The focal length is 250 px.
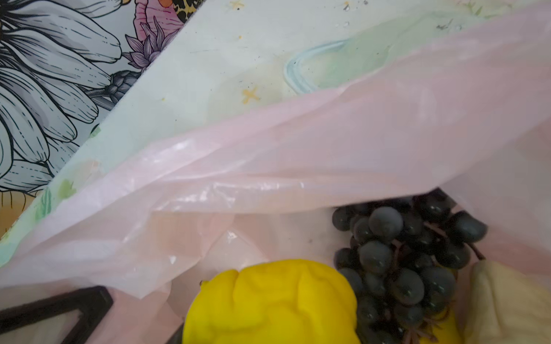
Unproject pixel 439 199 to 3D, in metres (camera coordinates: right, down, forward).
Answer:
(0.103, 0.017, 0.155)

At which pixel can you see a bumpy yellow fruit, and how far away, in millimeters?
(271, 327), 67 millimeters

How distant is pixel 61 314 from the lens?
0.441 ft

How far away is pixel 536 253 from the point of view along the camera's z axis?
16.9 cm

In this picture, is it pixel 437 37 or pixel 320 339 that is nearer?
pixel 320 339

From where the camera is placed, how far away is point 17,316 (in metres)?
0.121

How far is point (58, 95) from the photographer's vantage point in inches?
12.89

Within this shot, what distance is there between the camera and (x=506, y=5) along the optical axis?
244mm

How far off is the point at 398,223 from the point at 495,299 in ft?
0.211

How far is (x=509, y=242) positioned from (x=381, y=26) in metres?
0.216

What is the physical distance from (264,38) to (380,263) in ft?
0.866

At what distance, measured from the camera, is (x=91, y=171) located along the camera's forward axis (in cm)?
29.4

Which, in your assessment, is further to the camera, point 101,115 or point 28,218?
point 101,115

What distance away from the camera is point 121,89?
1.266 feet

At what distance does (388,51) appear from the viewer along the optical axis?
255mm

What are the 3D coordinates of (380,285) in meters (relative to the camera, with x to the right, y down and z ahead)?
(0.065, 0.066, 0.148)

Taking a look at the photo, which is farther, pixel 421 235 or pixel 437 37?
pixel 437 37

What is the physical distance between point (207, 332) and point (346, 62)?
0.850 feet
